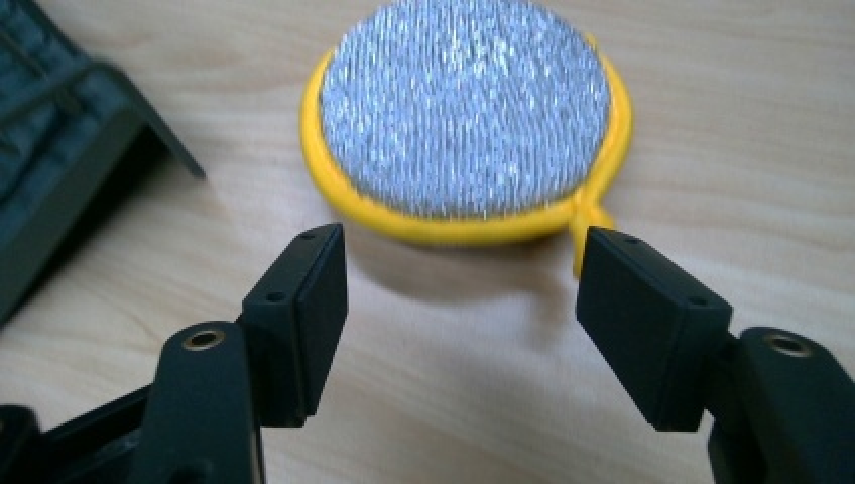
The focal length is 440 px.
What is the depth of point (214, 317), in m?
0.151
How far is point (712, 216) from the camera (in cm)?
15.8
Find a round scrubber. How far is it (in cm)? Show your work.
Position in the image: (466, 113)
Edges: (307, 90), (624, 151)
Apparent size = sqrt((624 - 307)**2 + (151 - 90)**2) = 323 px
True size ~ 11.2 cm
Distance from the camera = focal length * true size / apparent size = 440 * 11.2 / 323 = 15.3 cm
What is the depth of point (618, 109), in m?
0.148
